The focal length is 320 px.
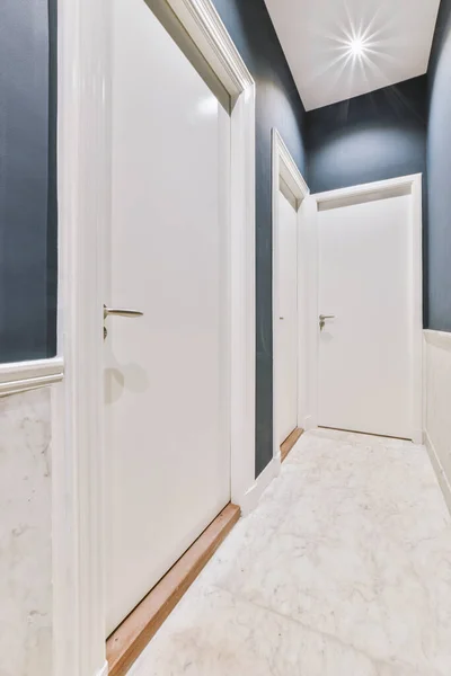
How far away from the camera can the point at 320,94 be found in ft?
8.02

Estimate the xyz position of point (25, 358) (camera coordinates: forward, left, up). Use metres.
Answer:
(0.58, 0.37, -0.04)

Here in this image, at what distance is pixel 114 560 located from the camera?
2.75 ft

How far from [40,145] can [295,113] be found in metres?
2.36

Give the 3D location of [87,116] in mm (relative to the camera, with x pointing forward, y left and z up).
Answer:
(655, 285, 458)

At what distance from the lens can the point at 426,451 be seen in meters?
2.19

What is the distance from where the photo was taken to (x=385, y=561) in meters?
1.18

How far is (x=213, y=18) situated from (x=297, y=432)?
2.41m

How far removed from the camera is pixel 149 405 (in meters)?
0.98

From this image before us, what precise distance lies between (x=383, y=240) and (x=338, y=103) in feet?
3.84

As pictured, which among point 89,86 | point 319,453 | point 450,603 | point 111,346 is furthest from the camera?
point 319,453

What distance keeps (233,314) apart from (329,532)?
1022mm

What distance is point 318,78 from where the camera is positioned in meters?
2.28

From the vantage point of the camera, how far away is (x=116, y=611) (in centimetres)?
85

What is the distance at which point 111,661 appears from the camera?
77 centimetres

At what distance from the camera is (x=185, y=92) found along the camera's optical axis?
113 cm

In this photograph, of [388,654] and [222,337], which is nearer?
[388,654]

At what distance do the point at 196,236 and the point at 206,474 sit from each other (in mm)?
948

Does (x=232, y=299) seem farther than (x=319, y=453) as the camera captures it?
No

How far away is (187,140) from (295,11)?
54.6 inches

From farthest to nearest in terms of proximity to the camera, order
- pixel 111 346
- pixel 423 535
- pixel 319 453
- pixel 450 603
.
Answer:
pixel 319 453 → pixel 423 535 → pixel 450 603 → pixel 111 346

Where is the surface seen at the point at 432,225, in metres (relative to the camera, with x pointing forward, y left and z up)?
(2.13, -1.39, 0.75)

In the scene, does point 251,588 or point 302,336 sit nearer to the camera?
point 251,588
